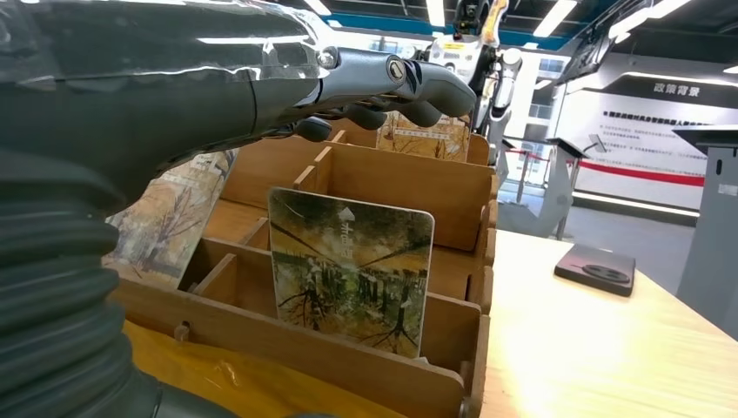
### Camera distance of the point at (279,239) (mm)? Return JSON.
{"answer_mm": 96}

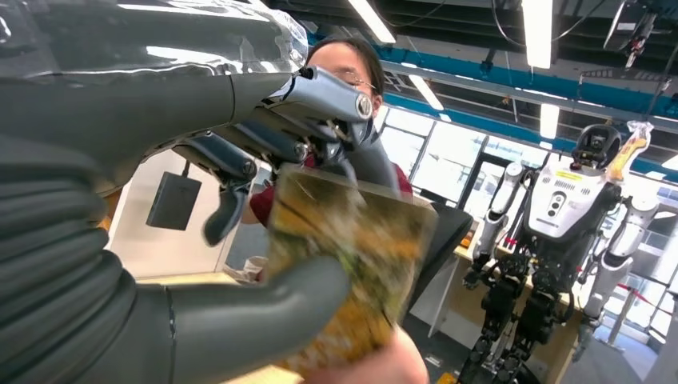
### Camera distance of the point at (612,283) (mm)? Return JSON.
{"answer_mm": 1375}

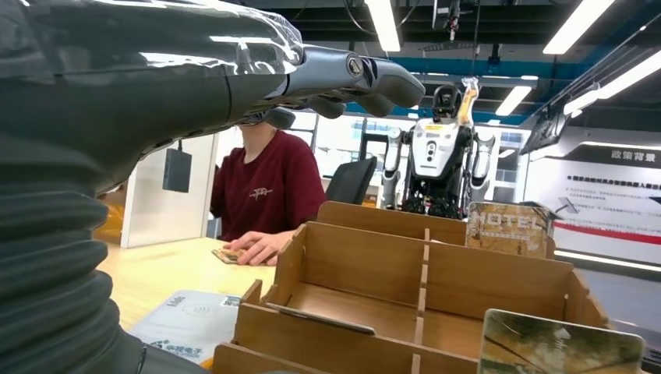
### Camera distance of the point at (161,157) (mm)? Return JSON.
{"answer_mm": 587}

